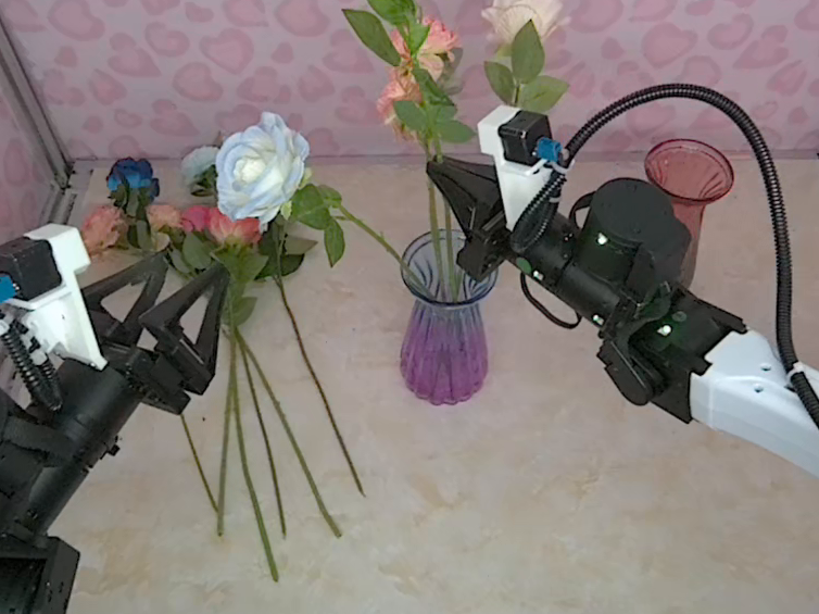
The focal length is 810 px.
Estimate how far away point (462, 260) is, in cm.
67.6
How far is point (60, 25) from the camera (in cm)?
108.8
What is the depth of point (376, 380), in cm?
98.6
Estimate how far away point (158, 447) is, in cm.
93.9
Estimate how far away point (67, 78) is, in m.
1.156
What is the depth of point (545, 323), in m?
0.704
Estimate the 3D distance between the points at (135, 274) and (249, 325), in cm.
46.3
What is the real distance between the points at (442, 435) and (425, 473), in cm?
5.2
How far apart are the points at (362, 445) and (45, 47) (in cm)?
68.6
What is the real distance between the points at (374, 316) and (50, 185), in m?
0.578
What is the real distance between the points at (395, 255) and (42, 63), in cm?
65.2
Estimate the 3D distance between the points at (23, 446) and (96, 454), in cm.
7.7
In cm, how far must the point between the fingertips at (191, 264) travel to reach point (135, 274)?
4.2
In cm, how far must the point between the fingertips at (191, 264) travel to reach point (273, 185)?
8.4
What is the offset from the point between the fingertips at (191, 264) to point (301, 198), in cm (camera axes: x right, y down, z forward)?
7.5, -5.1, 4.5
